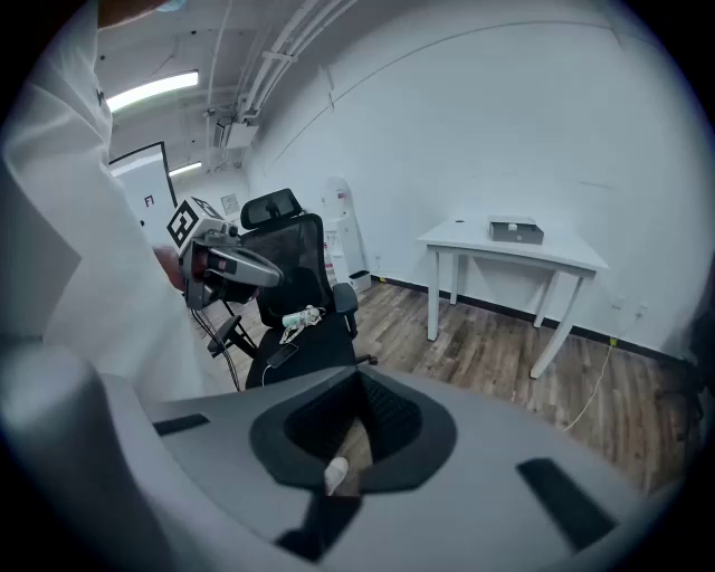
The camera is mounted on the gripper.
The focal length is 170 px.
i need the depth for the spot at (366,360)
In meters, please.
1.08 metres.
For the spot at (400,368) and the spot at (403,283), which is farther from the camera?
The spot at (403,283).
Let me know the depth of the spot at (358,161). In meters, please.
1.46 metres.
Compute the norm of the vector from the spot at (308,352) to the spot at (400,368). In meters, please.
0.62 metres.
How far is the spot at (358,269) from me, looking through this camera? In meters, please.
2.05 metres.
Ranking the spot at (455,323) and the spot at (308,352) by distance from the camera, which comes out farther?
The spot at (455,323).
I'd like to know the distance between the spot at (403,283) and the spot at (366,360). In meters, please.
1.00 metres.
